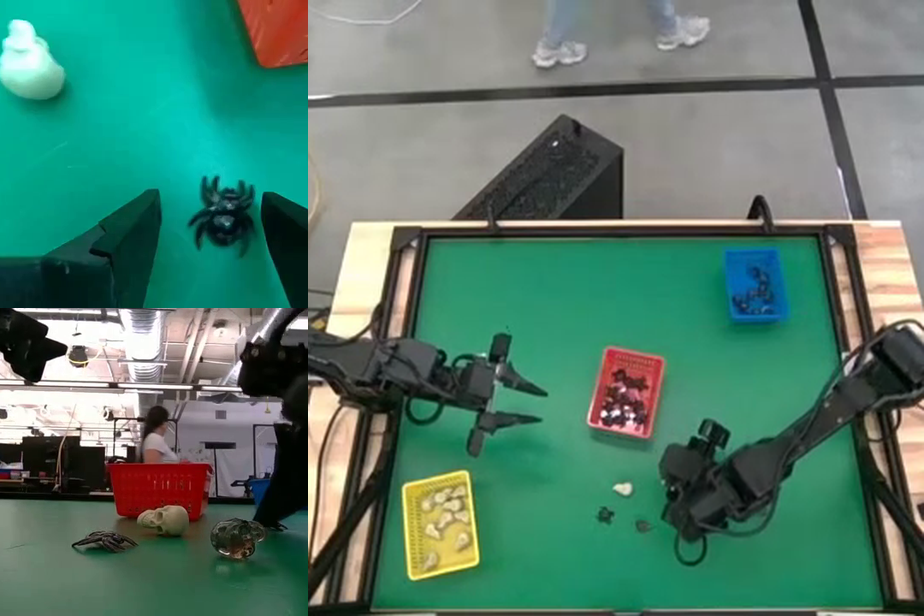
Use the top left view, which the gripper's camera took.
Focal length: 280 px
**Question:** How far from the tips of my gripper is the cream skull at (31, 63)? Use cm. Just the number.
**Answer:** 8.8

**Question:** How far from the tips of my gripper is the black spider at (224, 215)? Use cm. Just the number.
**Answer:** 1.0

